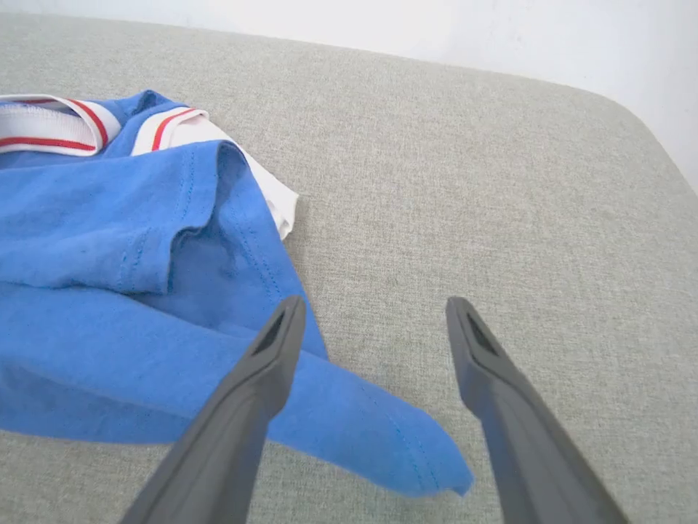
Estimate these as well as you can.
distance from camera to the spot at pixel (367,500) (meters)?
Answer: around 0.150 m
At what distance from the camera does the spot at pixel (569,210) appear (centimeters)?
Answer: around 24.8 cm
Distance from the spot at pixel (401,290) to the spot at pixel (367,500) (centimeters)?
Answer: around 9.9 cm
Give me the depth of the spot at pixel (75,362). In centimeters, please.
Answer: around 13.4 cm
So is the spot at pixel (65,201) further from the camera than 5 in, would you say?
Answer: yes
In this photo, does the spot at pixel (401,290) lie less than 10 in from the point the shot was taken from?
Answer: yes
